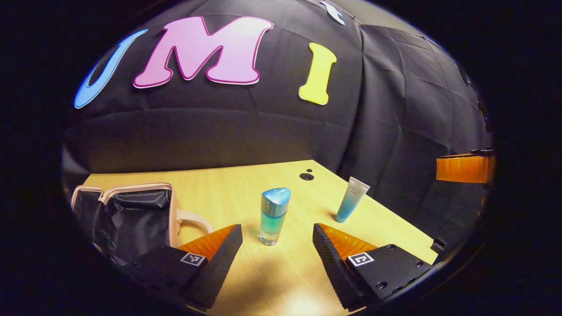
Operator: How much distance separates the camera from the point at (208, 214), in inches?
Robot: 11.2 inches.
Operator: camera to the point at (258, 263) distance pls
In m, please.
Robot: 0.186 metres.
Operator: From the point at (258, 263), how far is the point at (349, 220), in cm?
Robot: 25.2 centimetres.
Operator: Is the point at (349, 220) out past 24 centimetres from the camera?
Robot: Yes.
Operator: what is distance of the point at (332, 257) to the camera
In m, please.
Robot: 0.073 metres.
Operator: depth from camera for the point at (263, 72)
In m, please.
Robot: 0.355 metres.
